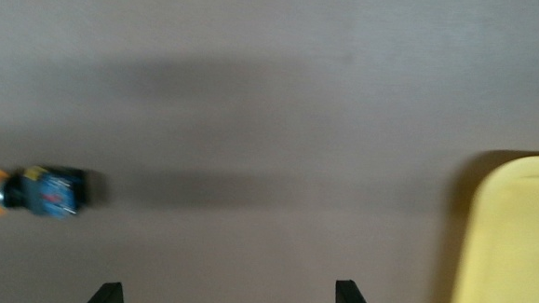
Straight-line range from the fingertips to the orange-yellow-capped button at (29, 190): 221 mm.
